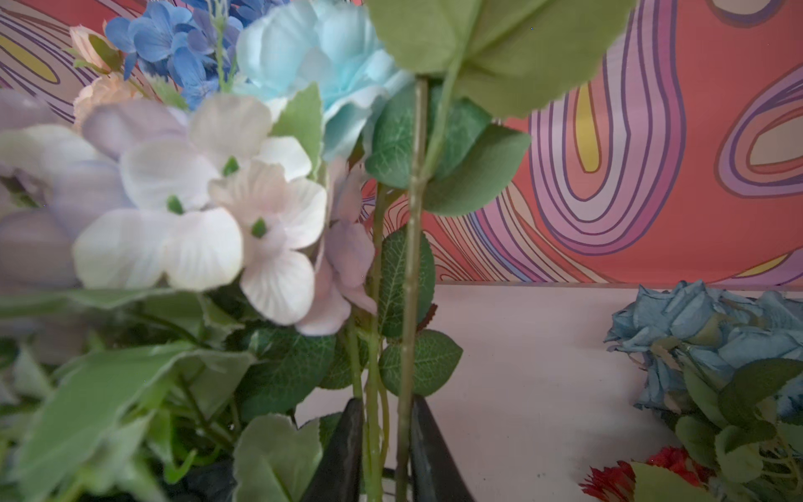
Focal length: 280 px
Operator: In this photo, which way must the red bloom at pixel x=609, y=483 travel vertically to reach the leaf at pixel x=439, y=352: up or down?
Robot: up
Operator: Against the pale blue rose at pixel x=313, y=40 as a reference, what is the depth of the red bloom at pixel x=609, y=483 relative to the camera? Answer farther or closer.
Robot: farther
Operator: Against the red bloom at pixel x=609, y=483, is the stem at pixel x=405, y=450 positioned right or left in this shot?
Robot: left
Operator: To reach the pale blue rose at pixel x=313, y=40 in this image, which way should the leaf at pixel x=439, y=352 go vertically?
Robot: up
Operator: Say right or left: where is the pale blue rose at pixel x=313, y=40 relative to the gripper jaws in the photo?
Robot: left
Operator: The leaf at pixel x=439, y=352 stays where it is. Does the pale blue rose at pixel x=313, y=40 need to be moved left or right to reach it?
Robot: right
Operator: Does a forward move of 0.014 m take the gripper's fingertips past the leaf at pixel x=439, y=352?
Robot: no
Operator: can you tell me if the pale blue rose at pixel x=313, y=40 is down or up from the stem at pixel x=405, y=450 in the picture?
Robot: up
